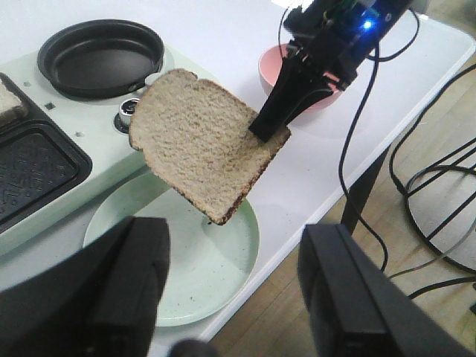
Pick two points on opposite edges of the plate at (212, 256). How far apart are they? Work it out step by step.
True span ≈ 17.9 cm
Opposite edges: (128, 181), (232, 297)
Apparent span = √((232 − 128)² + (297 − 181)²) = 156 px
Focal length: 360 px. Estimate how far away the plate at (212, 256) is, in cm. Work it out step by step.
Depth = focal length × true span / apparent span = 360 × 17.9 / 156 = 41.3 cm
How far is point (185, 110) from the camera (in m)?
0.331
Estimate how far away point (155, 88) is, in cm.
33.6
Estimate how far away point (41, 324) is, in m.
0.063
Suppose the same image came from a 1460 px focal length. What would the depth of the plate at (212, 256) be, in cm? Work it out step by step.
Depth = focal length × true span / apparent span = 1460 × 17.9 / 156 = 167.5 cm
